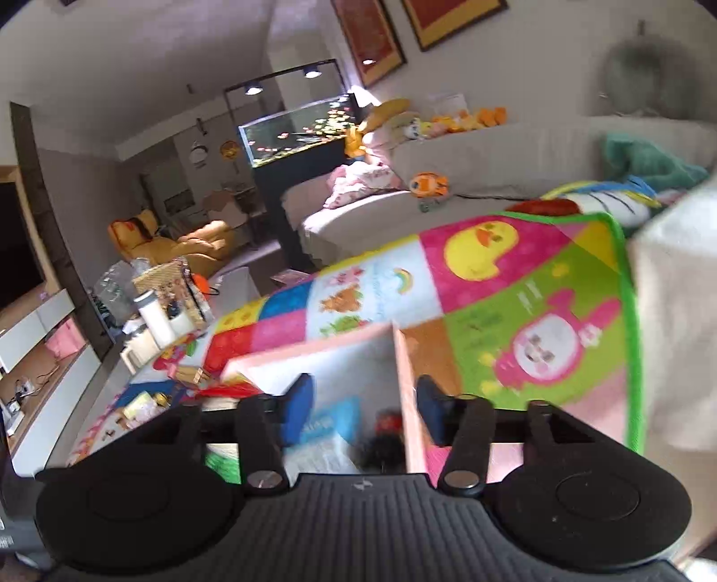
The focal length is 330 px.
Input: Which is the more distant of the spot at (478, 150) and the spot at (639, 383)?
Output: The spot at (478, 150).
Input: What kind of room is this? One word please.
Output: Indoors
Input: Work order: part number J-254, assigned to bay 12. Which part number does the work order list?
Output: The work order lists part number J-254.
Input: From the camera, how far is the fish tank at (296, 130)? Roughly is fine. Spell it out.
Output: Two hundred thirty-five centimetres.
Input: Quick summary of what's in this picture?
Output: A gripper's black jaws are in front of an open box of items, with a colorful cartoon play mat, a light sofa with plush toys and a lit fish tank behind it in a home.
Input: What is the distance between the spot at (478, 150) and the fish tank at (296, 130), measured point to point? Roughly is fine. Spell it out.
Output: One hundred seventy centimetres.
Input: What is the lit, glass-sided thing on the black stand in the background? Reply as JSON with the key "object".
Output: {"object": "fish tank"}
